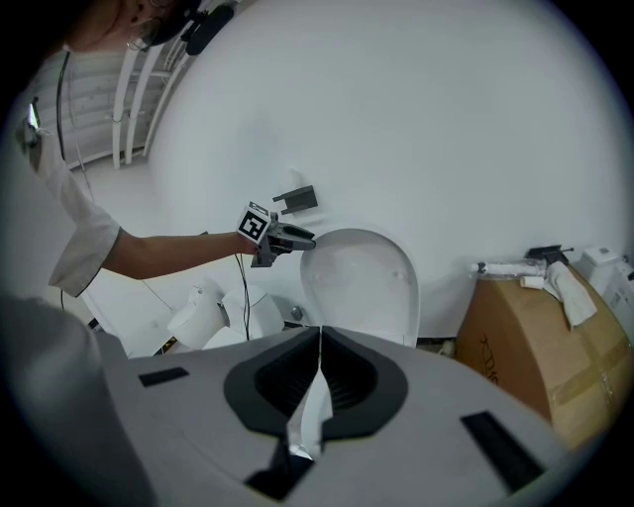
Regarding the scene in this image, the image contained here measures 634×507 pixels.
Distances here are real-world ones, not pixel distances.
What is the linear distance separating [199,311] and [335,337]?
1.87 metres

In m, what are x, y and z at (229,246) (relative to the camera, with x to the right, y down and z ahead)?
(-0.232, -0.024, 0.349)

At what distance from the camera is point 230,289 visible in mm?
1517

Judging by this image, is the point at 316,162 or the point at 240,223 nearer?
the point at 240,223

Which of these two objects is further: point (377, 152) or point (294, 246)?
point (377, 152)

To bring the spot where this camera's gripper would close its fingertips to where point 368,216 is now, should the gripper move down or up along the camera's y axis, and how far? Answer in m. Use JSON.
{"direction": "up", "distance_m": 0.220}

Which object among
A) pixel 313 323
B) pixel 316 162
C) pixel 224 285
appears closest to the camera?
pixel 316 162

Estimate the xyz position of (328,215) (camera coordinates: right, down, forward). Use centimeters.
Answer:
(4.0, -18.6, 68.0)

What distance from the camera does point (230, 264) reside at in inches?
49.37

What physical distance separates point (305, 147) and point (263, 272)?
0.89 m

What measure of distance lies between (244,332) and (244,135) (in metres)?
1.18

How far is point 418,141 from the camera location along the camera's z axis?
1.301 ft

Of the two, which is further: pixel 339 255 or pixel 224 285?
pixel 224 285

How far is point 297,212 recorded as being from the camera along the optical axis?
734 millimetres

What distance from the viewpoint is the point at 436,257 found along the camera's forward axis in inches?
22.36

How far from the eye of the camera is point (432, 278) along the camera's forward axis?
24.33 inches

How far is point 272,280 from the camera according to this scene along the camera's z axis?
43.11 inches

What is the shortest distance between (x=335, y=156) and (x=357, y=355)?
0.65 meters

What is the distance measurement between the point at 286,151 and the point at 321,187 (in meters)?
0.24

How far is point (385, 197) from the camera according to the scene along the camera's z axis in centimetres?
54.5

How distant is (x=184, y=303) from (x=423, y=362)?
9.080ft

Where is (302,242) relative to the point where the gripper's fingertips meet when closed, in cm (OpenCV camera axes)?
(-3.5, -8.5, 25.3)

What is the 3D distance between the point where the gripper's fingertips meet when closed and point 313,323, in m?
1.18

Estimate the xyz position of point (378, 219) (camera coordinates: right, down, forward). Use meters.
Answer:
(0.250, -0.152, 0.599)

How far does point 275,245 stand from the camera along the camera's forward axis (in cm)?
35.4

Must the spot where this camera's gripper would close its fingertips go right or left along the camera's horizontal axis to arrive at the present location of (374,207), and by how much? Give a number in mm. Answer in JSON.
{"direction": "right", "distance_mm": 235}

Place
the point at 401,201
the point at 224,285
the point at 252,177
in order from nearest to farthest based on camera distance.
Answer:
the point at 401,201, the point at 252,177, the point at 224,285
